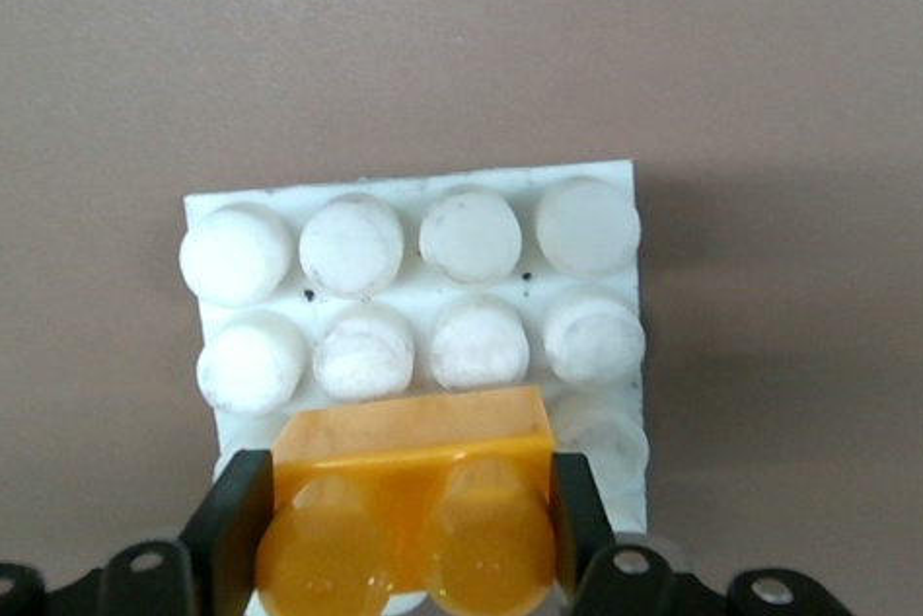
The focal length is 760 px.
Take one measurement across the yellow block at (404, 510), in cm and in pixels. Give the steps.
True span ≈ 4.3 cm
Opposite edges: (393, 399), (413, 589)
Apparent span = √((413 − 393)² + (589 − 399)²) = 191 px
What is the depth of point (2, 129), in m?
0.21
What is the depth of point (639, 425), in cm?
22.5
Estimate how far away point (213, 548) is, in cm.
12.2
